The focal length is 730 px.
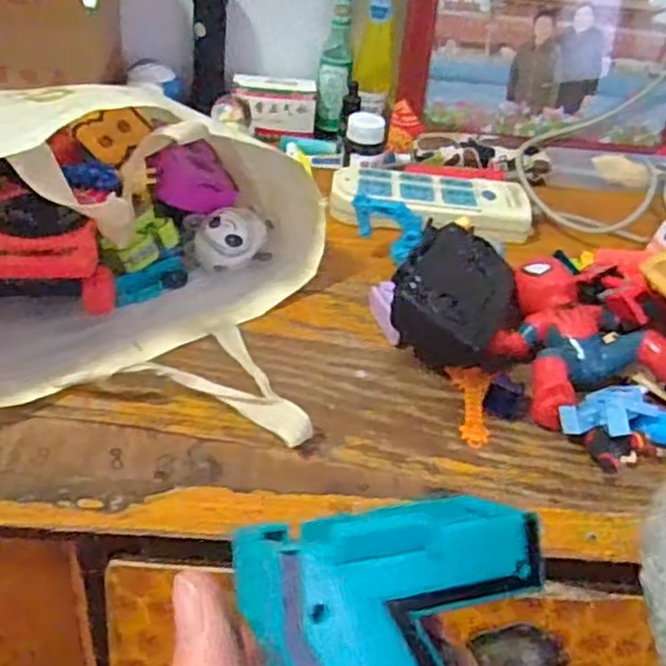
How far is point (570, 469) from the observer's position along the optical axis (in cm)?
51.1

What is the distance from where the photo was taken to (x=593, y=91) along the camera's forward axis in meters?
0.88

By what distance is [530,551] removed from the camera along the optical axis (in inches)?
7.20

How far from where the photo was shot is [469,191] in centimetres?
76.2

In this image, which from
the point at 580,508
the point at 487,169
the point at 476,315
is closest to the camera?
the point at 580,508

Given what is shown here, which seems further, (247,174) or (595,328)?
(247,174)

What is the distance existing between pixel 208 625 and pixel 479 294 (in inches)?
17.17

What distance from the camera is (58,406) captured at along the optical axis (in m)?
0.50

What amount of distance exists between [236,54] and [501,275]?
1.493 ft

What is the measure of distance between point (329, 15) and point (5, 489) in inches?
25.04

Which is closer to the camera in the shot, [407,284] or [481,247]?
[407,284]

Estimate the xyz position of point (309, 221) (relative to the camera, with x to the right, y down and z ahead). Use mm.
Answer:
(-21, -99, 641)

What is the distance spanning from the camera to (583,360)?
1.864 ft

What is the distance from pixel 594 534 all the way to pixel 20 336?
425 mm

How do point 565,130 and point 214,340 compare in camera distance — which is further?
point 565,130

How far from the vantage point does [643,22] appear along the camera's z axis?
2.776ft

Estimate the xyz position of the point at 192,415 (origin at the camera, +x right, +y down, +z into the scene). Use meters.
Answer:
(-0.098, 0.058, 0.511)

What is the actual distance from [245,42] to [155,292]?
0.39m

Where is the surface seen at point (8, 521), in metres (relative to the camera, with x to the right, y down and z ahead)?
(-0.192, 0.112, 0.433)

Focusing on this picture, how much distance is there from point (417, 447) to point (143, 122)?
374 mm

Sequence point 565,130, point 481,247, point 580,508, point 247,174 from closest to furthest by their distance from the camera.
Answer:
1. point 580,508
2. point 481,247
3. point 247,174
4. point 565,130

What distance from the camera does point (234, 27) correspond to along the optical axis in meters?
0.85

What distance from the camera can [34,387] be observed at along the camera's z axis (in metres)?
0.49
